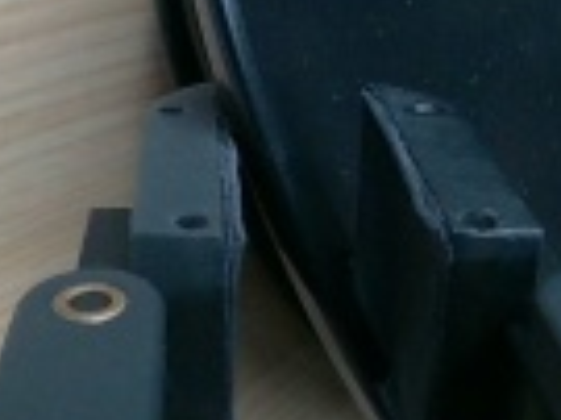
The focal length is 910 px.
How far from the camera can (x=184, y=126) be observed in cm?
10.0

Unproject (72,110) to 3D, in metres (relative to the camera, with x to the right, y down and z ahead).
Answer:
(-0.044, -0.021, 0.188)

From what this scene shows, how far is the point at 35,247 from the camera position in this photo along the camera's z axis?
173 mm

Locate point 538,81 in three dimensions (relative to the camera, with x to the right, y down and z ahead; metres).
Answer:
(0.057, -0.029, 0.202)

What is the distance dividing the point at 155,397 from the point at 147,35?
156 mm

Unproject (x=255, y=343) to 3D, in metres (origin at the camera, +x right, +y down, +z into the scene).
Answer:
(-0.006, 0.028, 0.201)

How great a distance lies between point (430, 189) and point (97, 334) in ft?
0.113

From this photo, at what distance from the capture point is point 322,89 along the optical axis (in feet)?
0.525

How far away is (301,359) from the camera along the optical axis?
0.677ft

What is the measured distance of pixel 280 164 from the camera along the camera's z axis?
103 millimetres

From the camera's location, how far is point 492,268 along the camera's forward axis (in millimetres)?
79

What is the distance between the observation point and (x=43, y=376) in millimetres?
64

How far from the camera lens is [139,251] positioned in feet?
0.256

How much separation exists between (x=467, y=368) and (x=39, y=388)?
0.039 metres

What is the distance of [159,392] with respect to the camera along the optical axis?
0.210 ft
